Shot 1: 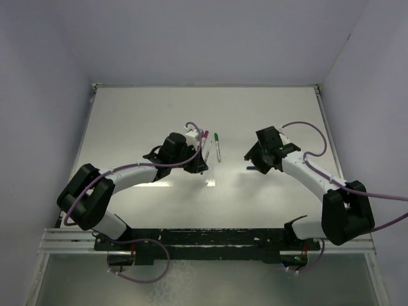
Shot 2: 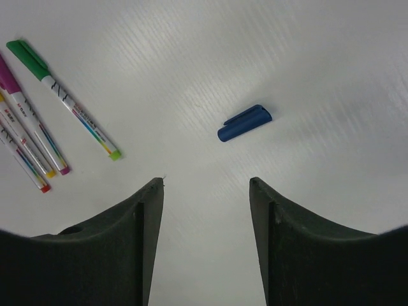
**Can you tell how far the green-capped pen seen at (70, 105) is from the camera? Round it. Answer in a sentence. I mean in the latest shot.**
The range from the camera to the green-capped pen seen at (70, 105) is 9 in.

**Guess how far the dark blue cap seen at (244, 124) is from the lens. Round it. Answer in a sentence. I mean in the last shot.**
Measured from the camera, the dark blue cap seen at (244, 124) is 7 in away.

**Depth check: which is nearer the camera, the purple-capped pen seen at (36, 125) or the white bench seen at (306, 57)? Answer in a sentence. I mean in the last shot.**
In the comparison between the purple-capped pen seen at (36, 125) and the white bench seen at (306, 57), the closer to the camera is the white bench.

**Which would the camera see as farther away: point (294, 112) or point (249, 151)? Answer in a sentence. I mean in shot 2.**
Comparing point (249, 151) and point (294, 112), the more distant object is point (249, 151).

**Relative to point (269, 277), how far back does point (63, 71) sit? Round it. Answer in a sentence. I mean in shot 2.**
Point (63, 71) is more remote from the camera than point (269, 277) by 5 in.

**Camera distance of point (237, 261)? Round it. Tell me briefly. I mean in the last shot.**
The distance between the lens and point (237, 261) is 10 in.

